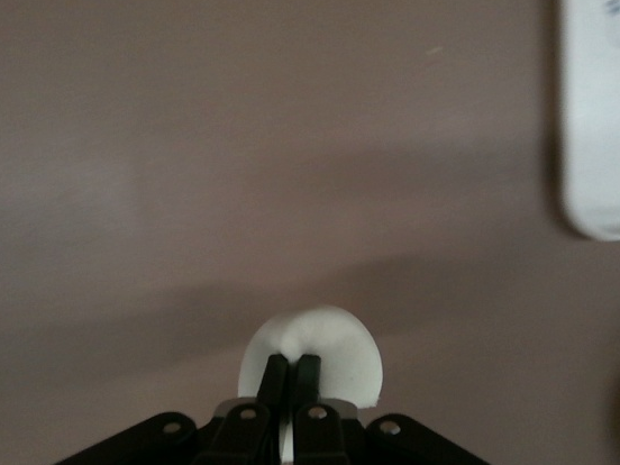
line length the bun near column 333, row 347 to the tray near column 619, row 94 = 24.3 centimeters
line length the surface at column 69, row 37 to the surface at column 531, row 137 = 27.8 centimeters
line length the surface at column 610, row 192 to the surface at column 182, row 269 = 27.2 centimeters
